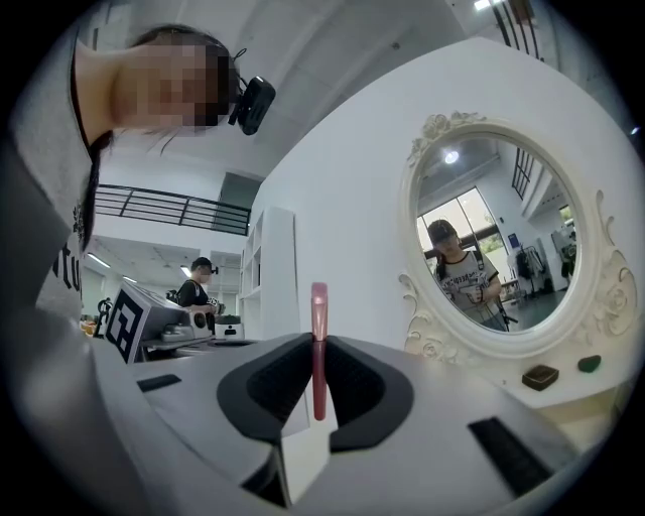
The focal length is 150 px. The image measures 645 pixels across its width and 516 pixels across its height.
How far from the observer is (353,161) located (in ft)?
2.310

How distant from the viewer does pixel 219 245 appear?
9.019 feet

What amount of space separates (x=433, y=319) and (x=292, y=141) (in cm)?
455.6

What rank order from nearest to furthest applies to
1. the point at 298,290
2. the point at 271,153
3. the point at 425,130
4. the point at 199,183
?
the point at 425,130 → the point at 298,290 → the point at 199,183 → the point at 271,153

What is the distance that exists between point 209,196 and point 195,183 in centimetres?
53.4

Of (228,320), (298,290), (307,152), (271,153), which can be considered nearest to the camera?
(298,290)

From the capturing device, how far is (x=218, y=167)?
3199 mm

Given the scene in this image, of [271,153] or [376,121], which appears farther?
[271,153]

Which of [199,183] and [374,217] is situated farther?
[199,183]

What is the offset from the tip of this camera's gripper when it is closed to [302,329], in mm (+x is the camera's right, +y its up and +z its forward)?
(-120, -390, 782)

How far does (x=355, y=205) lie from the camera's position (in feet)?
2.160

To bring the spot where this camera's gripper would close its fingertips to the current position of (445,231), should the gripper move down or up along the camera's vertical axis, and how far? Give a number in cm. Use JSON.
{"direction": "up", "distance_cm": 12.8}

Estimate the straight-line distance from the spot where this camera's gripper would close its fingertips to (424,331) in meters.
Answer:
0.398

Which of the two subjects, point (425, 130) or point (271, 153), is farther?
point (271, 153)

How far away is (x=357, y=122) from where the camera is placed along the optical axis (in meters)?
0.713

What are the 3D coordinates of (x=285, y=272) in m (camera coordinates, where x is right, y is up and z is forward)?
(-0.250, -0.101, 0.992)

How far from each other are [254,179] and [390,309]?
176.88 inches

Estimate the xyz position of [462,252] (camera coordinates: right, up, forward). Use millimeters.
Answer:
(372, 14, 326)

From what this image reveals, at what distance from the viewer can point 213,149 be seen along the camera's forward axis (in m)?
2.890

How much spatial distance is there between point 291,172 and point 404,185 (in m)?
1.370

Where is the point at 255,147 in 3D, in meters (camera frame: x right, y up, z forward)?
(-1.813, 2.937, 3.359)

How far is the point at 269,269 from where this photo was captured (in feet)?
3.084

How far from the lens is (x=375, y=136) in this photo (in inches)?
23.33

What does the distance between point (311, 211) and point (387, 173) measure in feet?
1.827

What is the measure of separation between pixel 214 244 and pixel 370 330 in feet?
10.729

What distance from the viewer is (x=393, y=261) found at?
0.476 metres

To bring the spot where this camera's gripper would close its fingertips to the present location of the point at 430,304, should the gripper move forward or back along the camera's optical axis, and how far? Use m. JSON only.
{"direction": "forward", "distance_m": 0.230}
